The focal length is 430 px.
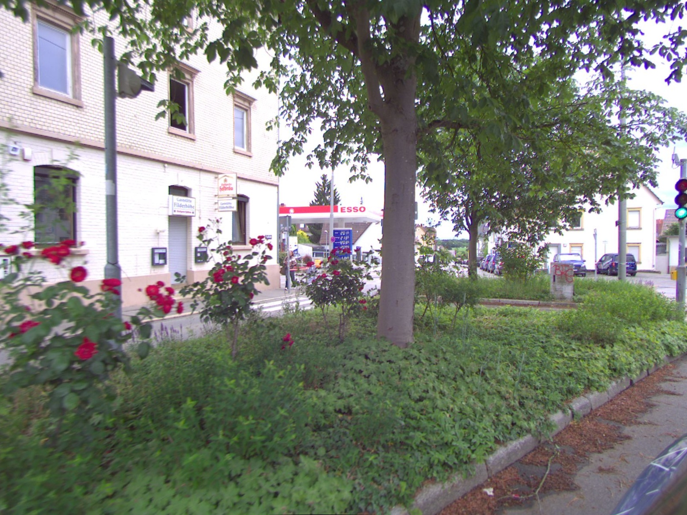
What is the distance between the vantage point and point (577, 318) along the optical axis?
22.9ft

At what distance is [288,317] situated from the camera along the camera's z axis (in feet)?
22.3

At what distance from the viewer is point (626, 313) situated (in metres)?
6.57

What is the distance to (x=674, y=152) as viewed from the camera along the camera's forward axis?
9.38 meters

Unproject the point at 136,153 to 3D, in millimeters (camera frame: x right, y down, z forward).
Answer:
(-5770, -2776, 11533)

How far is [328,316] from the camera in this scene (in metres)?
6.98

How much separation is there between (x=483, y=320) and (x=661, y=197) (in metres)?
41.6

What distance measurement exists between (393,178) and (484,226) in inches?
507

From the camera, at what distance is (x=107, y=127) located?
416cm

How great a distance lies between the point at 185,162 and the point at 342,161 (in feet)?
24.9

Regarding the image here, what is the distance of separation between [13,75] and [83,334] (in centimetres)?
806

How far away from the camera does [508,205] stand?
13604 millimetres

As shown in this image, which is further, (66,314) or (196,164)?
(196,164)

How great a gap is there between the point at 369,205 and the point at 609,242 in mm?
22326

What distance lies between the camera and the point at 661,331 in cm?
630

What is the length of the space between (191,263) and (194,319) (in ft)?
13.6

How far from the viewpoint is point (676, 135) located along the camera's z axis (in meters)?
7.45

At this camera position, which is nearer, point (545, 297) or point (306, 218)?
point (545, 297)

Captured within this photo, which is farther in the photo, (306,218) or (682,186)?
(306,218)

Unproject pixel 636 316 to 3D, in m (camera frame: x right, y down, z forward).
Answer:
(4.31, 0.83, 6.52)

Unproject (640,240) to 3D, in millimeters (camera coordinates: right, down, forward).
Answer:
(26590, -1501, 39652)

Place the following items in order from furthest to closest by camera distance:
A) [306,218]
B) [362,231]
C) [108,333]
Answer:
[362,231]
[306,218]
[108,333]

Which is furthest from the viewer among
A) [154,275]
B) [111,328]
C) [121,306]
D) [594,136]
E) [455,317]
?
[154,275]
